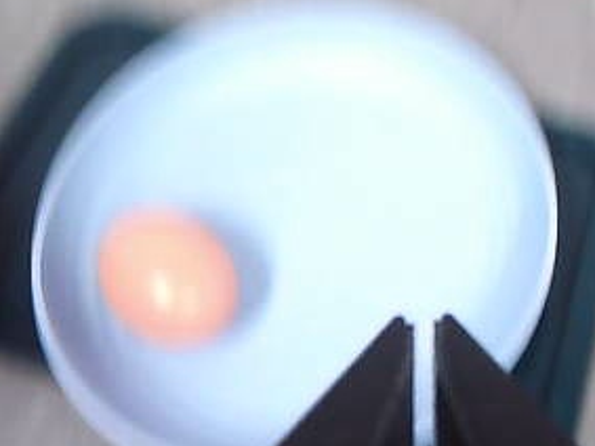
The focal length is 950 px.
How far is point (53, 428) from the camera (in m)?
0.352
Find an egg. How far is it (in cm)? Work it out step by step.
Position in the image: (165, 270)
Edge pixels: (99, 277), (236, 277)
Size in pixels = 236 − 99 = 137 px
True size ≈ 4.8 cm
Distance from the camera = focal length × true size / size in pixels = 950 × 4.8 / 137 = 33.3 cm
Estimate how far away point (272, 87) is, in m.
0.420
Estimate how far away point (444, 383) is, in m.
0.102
